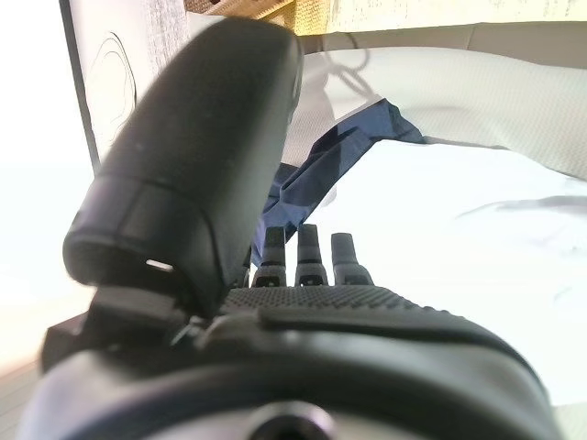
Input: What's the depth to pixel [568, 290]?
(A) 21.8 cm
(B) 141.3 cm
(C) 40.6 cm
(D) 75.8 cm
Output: (A)
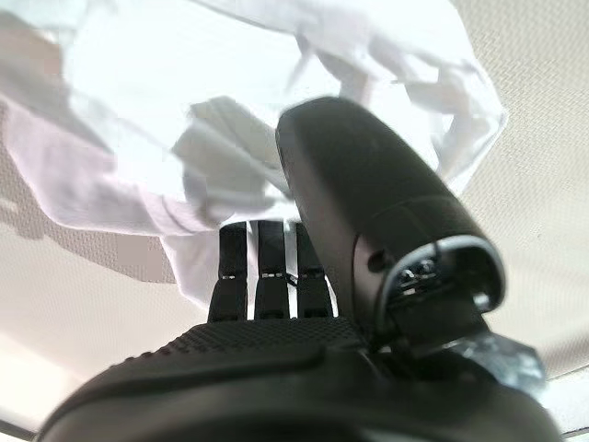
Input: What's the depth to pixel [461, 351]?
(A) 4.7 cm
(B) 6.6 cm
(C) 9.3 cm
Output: (A)
